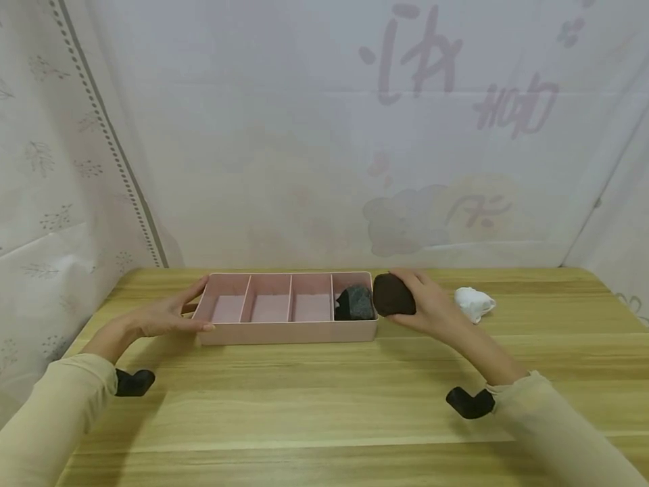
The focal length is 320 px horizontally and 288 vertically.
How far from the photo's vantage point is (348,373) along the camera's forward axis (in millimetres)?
492

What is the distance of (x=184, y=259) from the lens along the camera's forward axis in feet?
2.144

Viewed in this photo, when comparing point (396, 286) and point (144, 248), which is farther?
point (144, 248)

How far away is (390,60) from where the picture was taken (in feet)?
1.346

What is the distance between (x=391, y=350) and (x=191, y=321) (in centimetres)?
32.8

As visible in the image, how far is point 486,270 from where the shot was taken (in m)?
0.683

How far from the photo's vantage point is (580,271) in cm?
67.2

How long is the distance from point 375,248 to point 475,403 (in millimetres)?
335

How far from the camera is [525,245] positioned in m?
0.658

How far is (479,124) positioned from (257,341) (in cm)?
52.9

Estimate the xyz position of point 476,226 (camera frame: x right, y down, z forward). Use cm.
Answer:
(30.5, -3.7, 61.8)

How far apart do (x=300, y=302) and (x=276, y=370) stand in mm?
143

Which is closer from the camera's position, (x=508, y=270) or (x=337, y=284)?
(x=337, y=284)

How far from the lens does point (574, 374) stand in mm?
482

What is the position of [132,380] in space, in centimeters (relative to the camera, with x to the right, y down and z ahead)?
(-23.1, 18.4, 39.2)

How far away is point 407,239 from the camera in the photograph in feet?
2.027

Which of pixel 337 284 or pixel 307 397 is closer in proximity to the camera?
pixel 307 397

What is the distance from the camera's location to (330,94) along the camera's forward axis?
1.392 ft

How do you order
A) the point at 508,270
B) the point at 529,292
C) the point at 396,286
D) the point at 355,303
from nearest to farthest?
the point at 396,286 → the point at 355,303 → the point at 529,292 → the point at 508,270

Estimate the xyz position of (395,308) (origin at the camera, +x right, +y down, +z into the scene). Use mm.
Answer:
(99, 99, 431)

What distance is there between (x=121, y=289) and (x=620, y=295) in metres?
0.982

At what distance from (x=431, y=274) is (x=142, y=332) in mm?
538

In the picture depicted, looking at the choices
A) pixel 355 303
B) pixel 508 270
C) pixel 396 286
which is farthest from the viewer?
pixel 508 270
